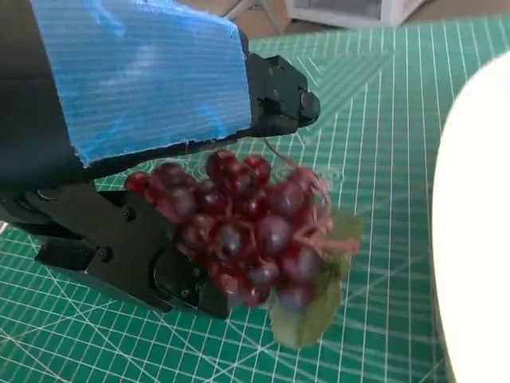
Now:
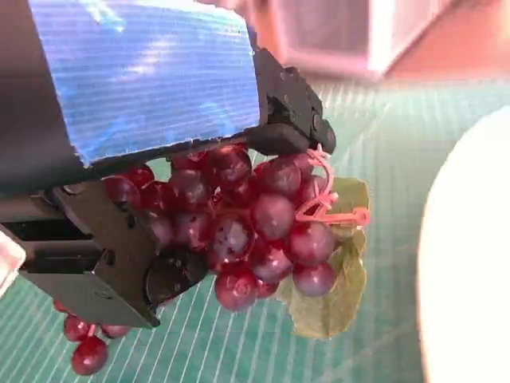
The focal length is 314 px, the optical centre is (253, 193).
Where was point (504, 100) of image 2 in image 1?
out of view
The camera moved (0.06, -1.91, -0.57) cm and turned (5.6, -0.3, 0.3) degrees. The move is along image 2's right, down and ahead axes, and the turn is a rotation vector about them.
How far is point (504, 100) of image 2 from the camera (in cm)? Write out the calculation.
In image 1: out of view, so can't triangulate
Depth by eye ≈ 25.4 cm
